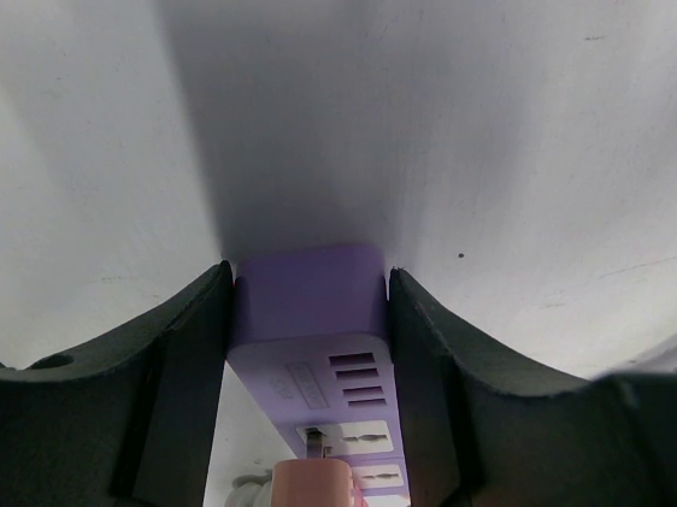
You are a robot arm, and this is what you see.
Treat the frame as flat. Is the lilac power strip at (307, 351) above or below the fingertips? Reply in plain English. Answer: In the frame, the lilac power strip at (307, 351) is below the fingertips.
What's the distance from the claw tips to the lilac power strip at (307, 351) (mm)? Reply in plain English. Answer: It measures 26 mm.
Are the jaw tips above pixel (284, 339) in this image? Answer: Yes.
